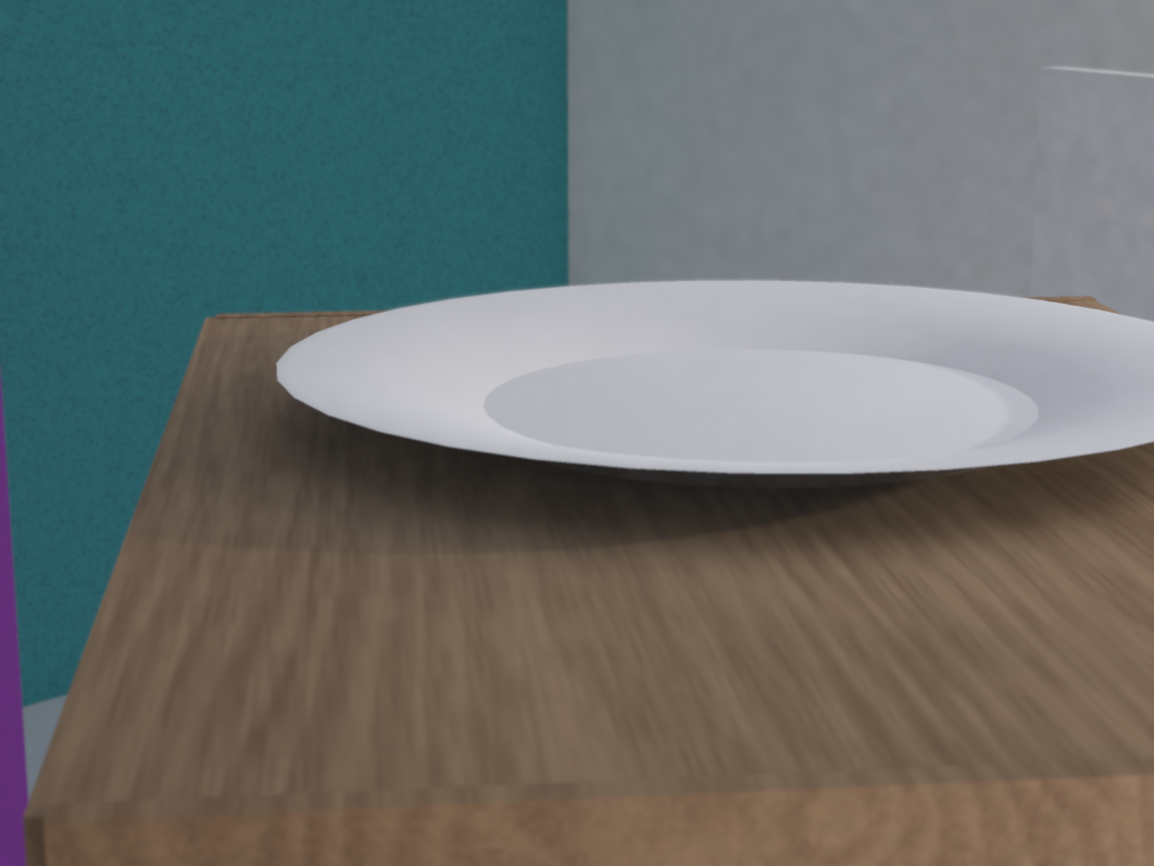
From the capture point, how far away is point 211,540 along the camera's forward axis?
0.46 metres

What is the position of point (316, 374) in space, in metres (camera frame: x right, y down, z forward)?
(-0.067, -0.015, 0.559)

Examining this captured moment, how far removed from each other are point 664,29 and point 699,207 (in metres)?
0.36

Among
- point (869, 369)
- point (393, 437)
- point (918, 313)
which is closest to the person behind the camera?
point (393, 437)

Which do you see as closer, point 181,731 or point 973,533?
point 181,731

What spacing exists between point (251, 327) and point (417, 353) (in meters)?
0.12

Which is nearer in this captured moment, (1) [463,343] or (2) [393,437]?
(2) [393,437]

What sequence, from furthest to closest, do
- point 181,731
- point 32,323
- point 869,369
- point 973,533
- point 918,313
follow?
point 32,323 > point 918,313 > point 869,369 > point 973,533 > point 181,731

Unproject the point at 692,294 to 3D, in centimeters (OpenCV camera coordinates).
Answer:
(3.6, -4.3, 68.3)

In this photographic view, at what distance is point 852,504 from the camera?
489mm

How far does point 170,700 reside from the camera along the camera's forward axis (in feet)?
1.21

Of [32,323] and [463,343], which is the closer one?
[463,343]

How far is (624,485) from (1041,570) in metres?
0.11

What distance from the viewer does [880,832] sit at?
0.33m

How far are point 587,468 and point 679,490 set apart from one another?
0.02 m

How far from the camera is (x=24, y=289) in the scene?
365.7 centimetres

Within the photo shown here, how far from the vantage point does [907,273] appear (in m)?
3.97

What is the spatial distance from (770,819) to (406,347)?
30.3 centimetres

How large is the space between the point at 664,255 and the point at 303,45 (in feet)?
2.81

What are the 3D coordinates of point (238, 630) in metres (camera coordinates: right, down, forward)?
(-0.063, 0.037, 0.403)

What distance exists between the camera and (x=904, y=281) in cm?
397.8

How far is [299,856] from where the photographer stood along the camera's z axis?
321mm

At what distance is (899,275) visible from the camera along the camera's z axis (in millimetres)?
3984
